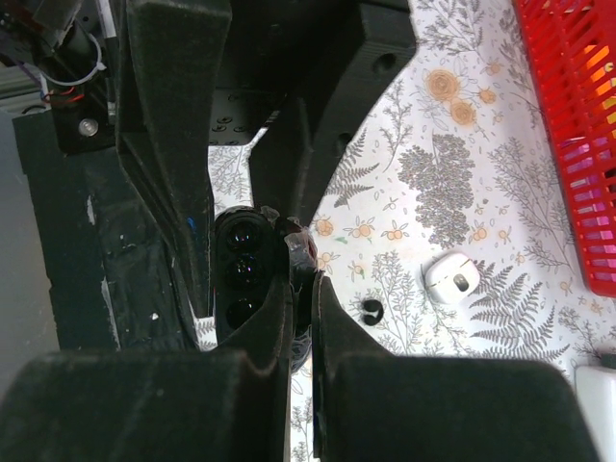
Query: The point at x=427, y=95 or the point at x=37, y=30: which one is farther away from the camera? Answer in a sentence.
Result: The point at x=427, y=95 is the more distant one.
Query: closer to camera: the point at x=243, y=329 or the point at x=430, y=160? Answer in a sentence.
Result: The point at x=243, y=329 is in front.
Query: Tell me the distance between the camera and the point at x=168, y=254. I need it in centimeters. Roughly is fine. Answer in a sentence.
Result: The point at x=168, y=254 sits about 39 centimetres away.
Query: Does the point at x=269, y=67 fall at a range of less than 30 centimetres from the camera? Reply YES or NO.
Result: YES
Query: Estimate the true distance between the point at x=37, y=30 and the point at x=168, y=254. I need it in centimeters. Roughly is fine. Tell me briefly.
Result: Around 22 centimetres.
